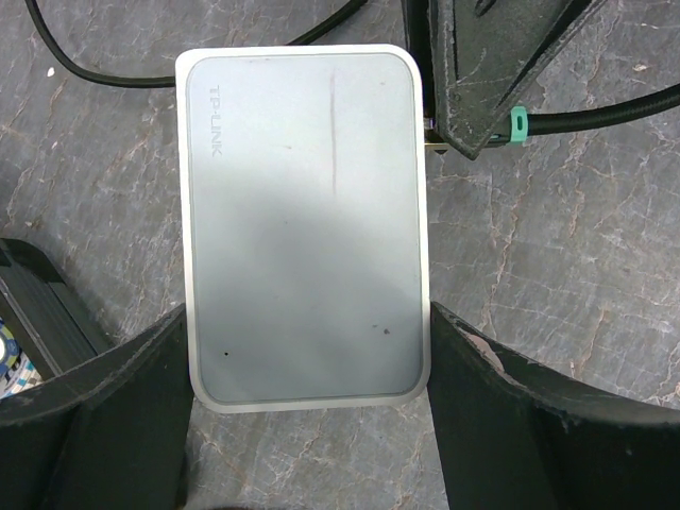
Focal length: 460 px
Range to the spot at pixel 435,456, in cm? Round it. Roughly 23cm from the viewpoint.
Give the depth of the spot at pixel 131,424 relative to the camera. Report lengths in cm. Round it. The spot at pixel 131,424 sits about 9cm away.
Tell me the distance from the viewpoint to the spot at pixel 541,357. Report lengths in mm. Around 223mm.
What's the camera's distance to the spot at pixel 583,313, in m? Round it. Approximately 0.22m.
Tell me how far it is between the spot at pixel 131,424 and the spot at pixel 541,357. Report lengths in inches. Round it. Roughly 8in in a straight line.
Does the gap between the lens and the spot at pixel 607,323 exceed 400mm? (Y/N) N
